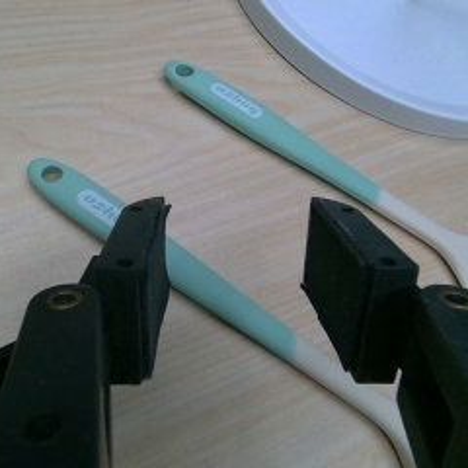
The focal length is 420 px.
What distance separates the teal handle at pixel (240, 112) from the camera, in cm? The teal handle at pixel (240, 112) has a depth from the camera of 18 cm.
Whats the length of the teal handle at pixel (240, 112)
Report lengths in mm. The estimated length of the teal handle at pixel (240, 112) is 105 mm.
